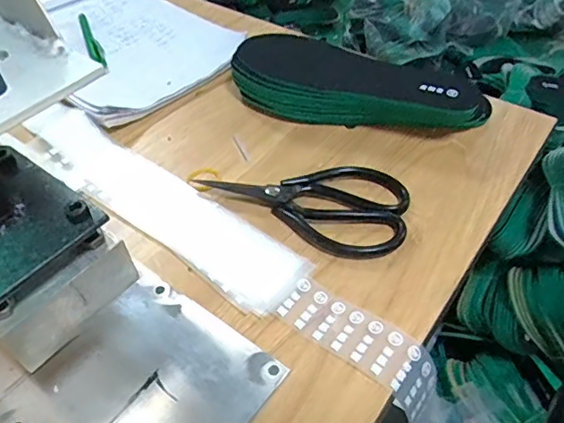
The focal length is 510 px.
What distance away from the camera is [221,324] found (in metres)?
0.37

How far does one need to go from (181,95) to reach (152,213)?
0.17 m

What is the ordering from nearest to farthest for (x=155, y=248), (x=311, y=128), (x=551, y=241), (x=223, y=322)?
(x=223, y=322) → (x=155, y=248) → (x=311, y=128) → (x=551, y=241)

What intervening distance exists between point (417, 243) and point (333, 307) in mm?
98

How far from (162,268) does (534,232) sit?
0.67 m

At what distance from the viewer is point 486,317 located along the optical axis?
2.968ft

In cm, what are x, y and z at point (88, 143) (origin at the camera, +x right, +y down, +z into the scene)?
(-19.4, -6.8, 51.7)

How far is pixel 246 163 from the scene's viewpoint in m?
0.50

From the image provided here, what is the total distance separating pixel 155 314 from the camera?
0.39 metres

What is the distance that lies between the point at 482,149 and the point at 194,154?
28.6cm

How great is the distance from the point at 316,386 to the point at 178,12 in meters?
0.55

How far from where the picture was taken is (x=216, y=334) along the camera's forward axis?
367mm

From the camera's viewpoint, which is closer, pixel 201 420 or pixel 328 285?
pixel 201 420

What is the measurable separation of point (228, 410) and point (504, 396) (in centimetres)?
71.3

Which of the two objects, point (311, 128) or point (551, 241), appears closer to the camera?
point (311, 128)

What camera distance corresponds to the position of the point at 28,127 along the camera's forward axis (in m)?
0.54

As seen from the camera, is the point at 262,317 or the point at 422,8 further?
the point at 422,8

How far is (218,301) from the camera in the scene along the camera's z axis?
1.269 ft

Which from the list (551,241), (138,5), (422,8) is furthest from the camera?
(422,8)

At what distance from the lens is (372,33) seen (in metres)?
1.85

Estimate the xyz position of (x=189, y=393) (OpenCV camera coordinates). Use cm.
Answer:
(-6.2, 12.2, 34.1)

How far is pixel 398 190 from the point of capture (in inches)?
17.90

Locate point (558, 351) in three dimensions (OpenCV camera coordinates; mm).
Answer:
(468, 236, 838)
